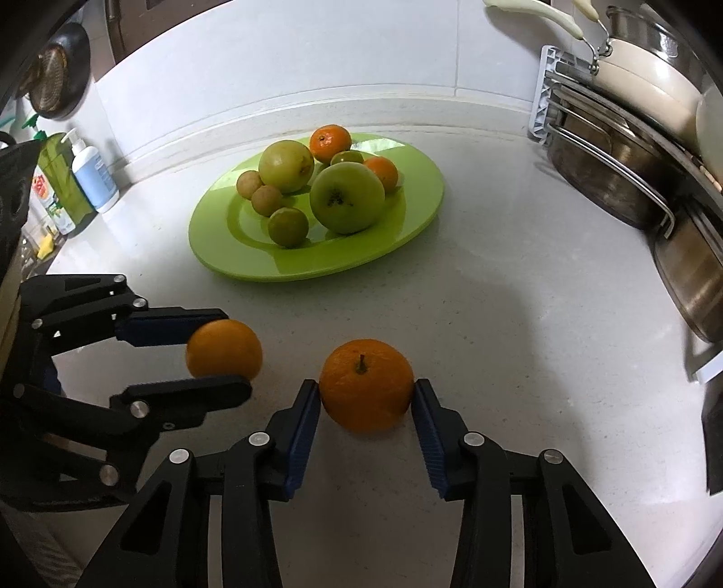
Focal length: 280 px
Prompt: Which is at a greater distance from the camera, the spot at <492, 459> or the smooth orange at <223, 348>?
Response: smooth orange at <223, 348>

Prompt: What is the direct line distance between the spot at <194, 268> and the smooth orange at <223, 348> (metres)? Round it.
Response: 0.13

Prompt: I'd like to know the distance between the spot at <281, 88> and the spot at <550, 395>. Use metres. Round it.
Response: 0.46

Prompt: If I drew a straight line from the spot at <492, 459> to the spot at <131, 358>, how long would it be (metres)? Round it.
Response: 0.23

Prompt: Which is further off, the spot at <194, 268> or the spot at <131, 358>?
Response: spot at <194, 268>

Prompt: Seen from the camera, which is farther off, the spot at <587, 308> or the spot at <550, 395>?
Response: spot at <587, 308>

